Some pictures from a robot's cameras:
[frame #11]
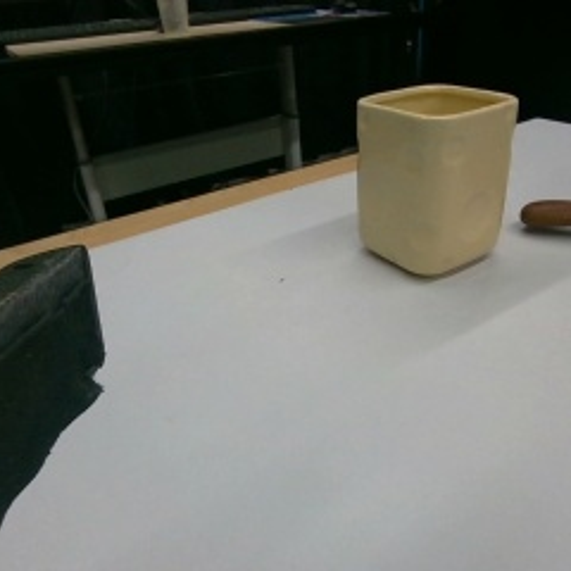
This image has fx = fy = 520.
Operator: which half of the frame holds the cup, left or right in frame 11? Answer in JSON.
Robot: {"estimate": "right"}
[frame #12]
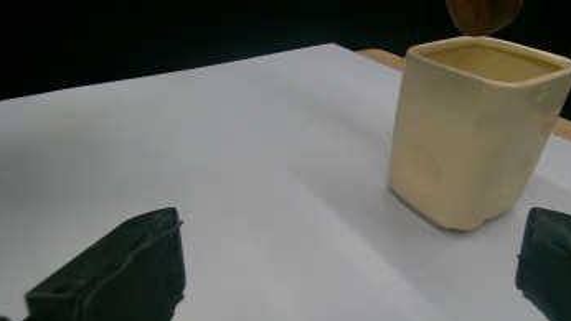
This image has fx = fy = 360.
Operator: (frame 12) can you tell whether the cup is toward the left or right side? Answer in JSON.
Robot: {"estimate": "right"}
